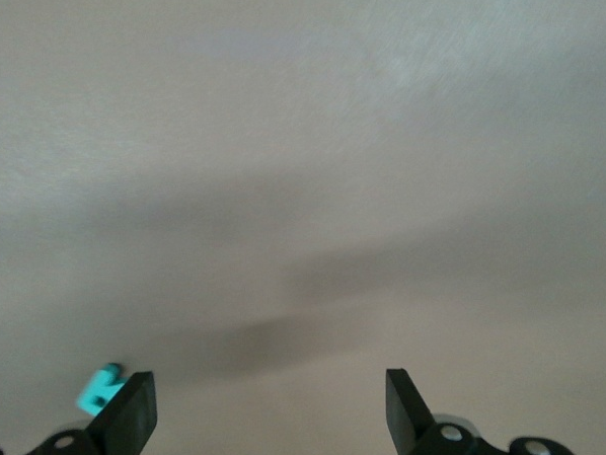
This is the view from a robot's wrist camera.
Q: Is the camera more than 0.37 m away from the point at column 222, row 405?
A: no
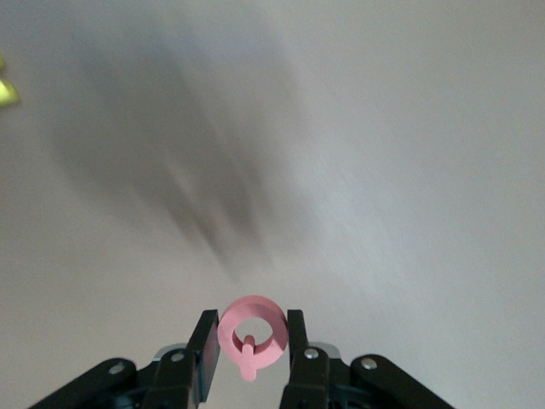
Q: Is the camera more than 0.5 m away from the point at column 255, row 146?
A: no
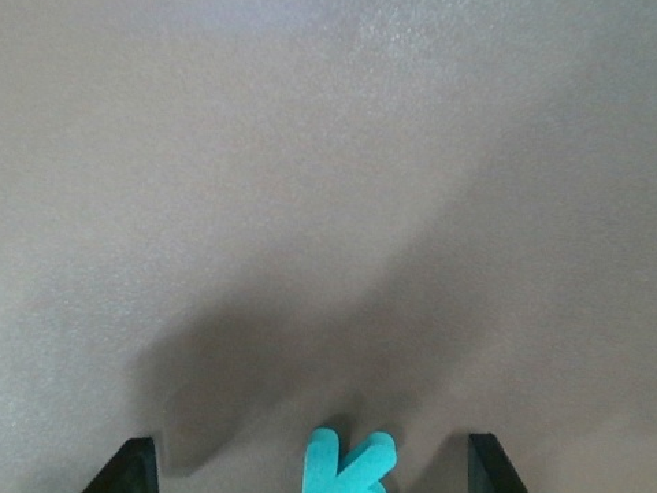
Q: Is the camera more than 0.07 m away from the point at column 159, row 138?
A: yes
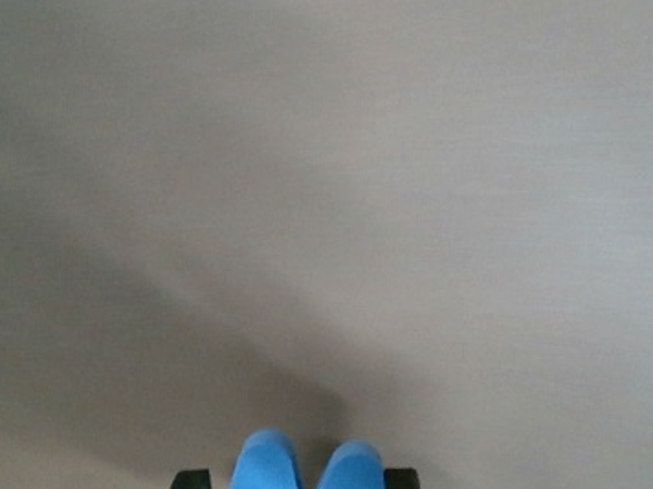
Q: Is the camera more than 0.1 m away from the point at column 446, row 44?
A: yes
